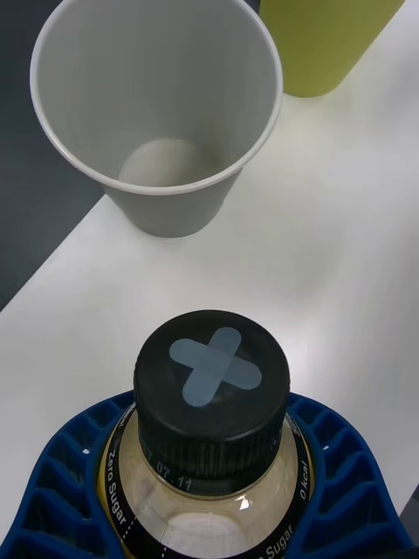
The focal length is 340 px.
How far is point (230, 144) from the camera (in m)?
0.43
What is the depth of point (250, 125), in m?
0.35
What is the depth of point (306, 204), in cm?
51.6
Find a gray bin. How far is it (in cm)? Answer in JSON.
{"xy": [161, 114], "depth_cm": 46.3}
